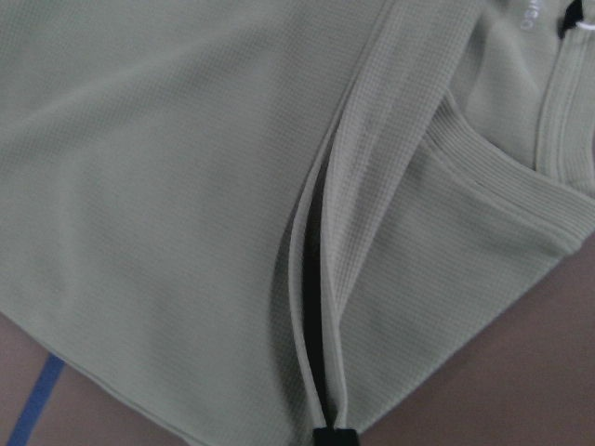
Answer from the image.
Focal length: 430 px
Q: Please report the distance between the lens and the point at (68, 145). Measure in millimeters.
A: 219mm.
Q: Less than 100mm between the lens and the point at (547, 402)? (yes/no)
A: No.
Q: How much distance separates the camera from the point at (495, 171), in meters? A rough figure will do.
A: 0.19m.
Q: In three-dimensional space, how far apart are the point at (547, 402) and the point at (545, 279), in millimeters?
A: 53mm.
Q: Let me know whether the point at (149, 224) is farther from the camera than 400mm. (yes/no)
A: No.
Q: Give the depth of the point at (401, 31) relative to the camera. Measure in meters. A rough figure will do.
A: 0.20m.
